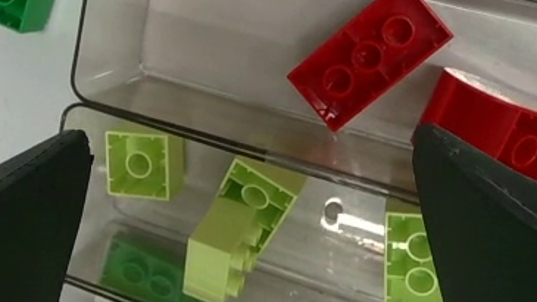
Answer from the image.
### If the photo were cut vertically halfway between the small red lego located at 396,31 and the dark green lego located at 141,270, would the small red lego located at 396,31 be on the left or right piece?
right

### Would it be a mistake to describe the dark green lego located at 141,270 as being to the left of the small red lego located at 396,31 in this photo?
no

